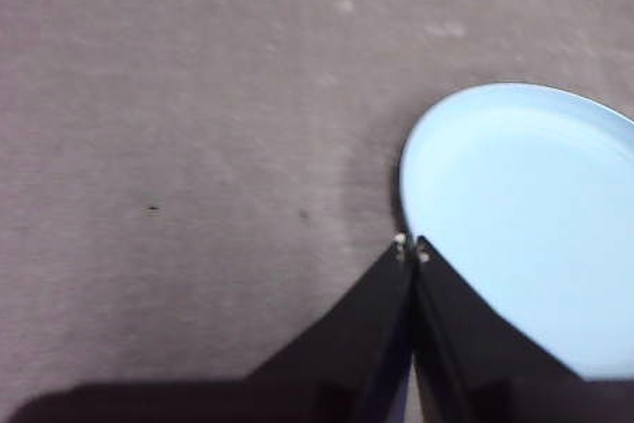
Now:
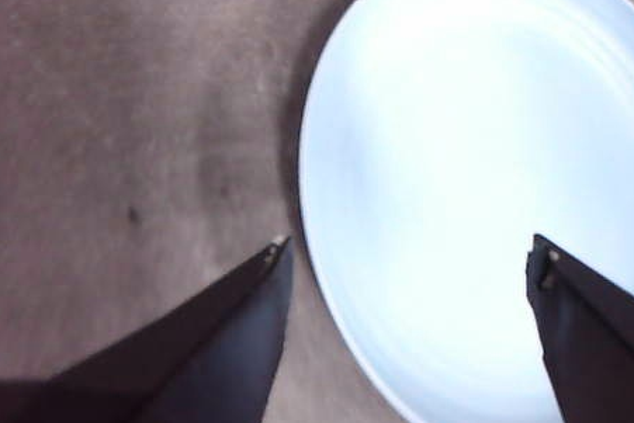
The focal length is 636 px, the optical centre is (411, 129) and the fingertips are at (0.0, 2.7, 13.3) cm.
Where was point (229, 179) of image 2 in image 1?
[359, 204]
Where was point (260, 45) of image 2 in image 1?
[380, 141]
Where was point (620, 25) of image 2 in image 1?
[629, 135]
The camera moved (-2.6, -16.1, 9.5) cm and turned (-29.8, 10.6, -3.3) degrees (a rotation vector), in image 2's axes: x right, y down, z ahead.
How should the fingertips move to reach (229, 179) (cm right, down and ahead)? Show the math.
Same point in image 1: (359, 204)
Lens distortion: small
With the camera's turn undone = (359, 204) rotated by (29.8, -10.6, 3.3) degrees = (231, -154)
Shift in y = -154 - 179 = -333 px
Pixels from centre = -154 - 129 = -283 px
Depth = (focal length * move down - pixels from centre * move ahead) / shift = (636 * (-16.1) - (-283) * 9.5) / (-333) = (-10239.6 - (-2688.5)) / (-333) = -7551.1 / (-333) = 22.7 cm
Right of the camera = (x - centre x) * depth / focal length = (229 - 411) * 22.7 / 636 = -6.5 cm
Down from the camera = (y - centre y) * depth / focal length = (179 - 129) * 22.7 / 636 = 1.8 cm
Offset = (right, down, depth) - fingertips = (-6.5, 1.8, 22.7) - (0.0, 2.7, 13.3) = (-6.5, -0.9, 9.4) cm
Would the fingertips close on that exact spot? no
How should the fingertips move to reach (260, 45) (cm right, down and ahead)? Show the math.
Same point in image 1: (380, 141)
Lens distortion: small
With the camera's turn undone = (380, 141) rotated by (29.8, -10.6, 3.3) degrees = (254, -232)
Shift in y = -232 - 45 = -277 px
Pixels from centre = -232 - 129 = -361 px
Depth = (focal length * move down - pixels from centre * move ahead) / shift = (636 * (-16.1) - (-361) * 9.5) / (-277) = (-10239.6 - (-3429.5)) / (-277) = -6810.1 / (-277) = 24.6 cm
Right of the camera = (x - centre x) * depth / focal length = (260 - 411) * 24.6 / 636 = -5.8 cm
Down from the camera = (y - centre y) * depth / focal length = (45 - 129) * 24.6 / 636 = -3.2 cm
Offset = (right, down, depth) - fingertips = (-5.8, -3.2, 24.6) - (0.0, 2.7, 13.3) = (-5.8, -5.9, 11.3) cm
Would the fingertips close on that exact spot? no
